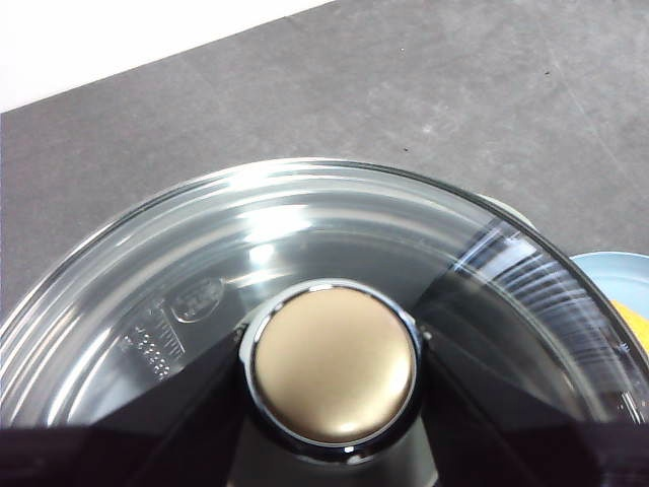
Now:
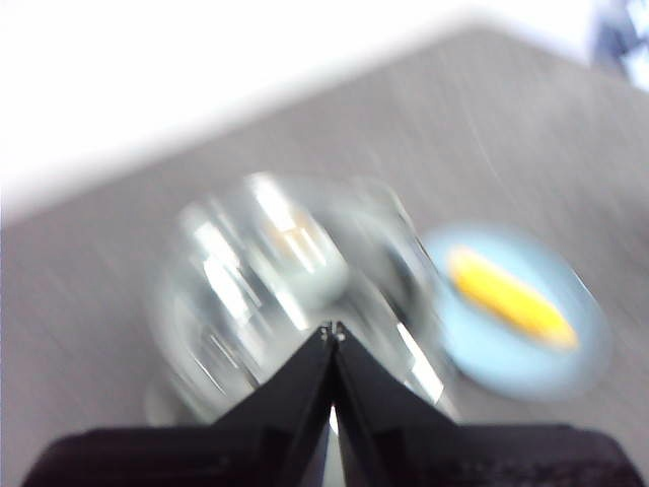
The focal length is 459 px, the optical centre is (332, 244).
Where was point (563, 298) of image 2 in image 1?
out of view
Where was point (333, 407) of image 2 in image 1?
on the gripper
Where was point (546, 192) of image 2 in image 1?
out of view
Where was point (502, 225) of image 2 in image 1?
[621, 216]
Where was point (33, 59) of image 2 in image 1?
out of view
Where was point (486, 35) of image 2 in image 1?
out of view
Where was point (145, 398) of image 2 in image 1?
out of view
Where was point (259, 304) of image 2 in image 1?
hidden
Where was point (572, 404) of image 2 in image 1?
out of view
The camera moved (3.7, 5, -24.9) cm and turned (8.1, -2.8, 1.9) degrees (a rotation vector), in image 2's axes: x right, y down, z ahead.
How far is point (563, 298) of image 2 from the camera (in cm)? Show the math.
Same point in image 1: out of view, so can't triangulate
Depth by eye ≈ 53.7 cm
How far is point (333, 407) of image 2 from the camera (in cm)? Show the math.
Same point in image 1: it moves with the camera, so can't triangulate
Depth by eye ≈ 11.8 cm
